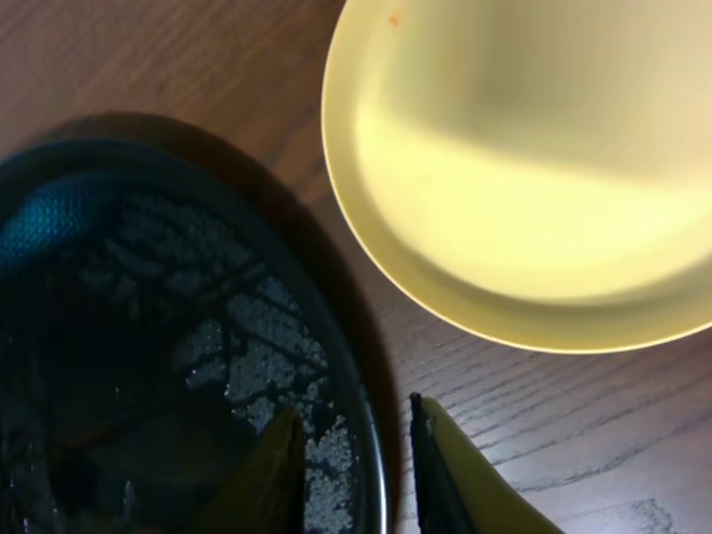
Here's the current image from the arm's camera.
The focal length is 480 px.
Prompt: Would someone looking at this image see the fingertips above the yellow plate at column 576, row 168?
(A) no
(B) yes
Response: A

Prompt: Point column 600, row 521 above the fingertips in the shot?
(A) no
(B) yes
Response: A

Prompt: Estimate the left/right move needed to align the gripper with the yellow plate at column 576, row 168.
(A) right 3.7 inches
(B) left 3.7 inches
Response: A

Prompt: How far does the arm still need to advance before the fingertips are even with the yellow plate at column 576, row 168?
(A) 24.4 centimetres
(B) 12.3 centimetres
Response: B

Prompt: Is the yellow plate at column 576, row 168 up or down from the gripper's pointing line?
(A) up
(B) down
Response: A

